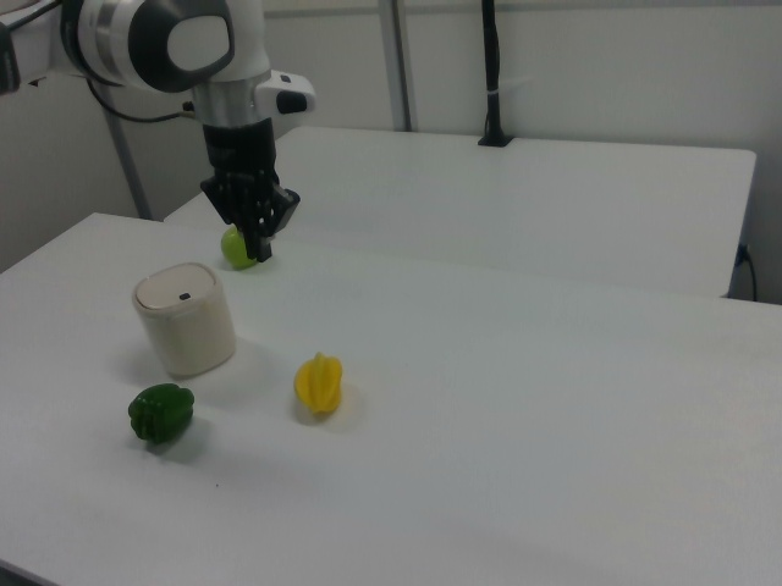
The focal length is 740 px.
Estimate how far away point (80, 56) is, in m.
0.698
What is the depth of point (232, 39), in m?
0.719
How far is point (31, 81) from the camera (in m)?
0.691
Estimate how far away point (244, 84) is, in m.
0.757
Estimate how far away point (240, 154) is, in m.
0.799
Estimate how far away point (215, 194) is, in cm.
88.1
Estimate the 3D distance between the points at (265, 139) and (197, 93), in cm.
8.6
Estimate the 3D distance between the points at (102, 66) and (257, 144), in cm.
17.5
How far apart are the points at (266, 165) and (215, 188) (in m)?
0.094
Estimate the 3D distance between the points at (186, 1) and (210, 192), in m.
0.258
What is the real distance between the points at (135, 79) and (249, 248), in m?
0.269
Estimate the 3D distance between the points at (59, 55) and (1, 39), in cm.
6.0
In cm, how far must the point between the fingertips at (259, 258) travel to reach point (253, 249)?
1.3
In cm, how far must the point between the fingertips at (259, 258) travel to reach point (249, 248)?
1.9
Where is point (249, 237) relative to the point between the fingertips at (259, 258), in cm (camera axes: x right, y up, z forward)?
-0.9, 2.4, -1.8
